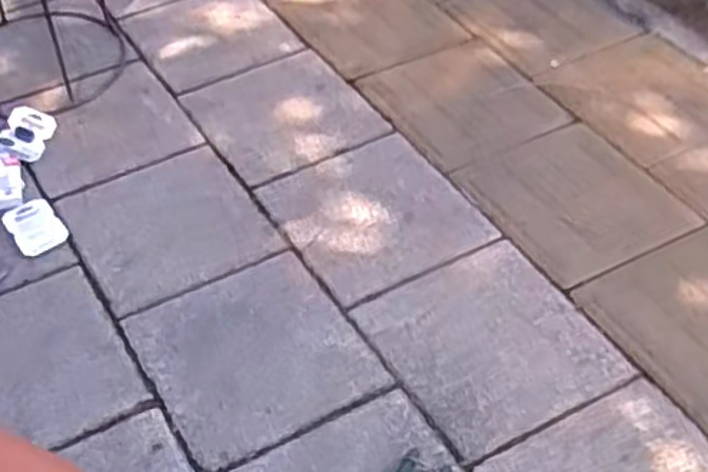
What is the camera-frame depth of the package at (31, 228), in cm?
109.7
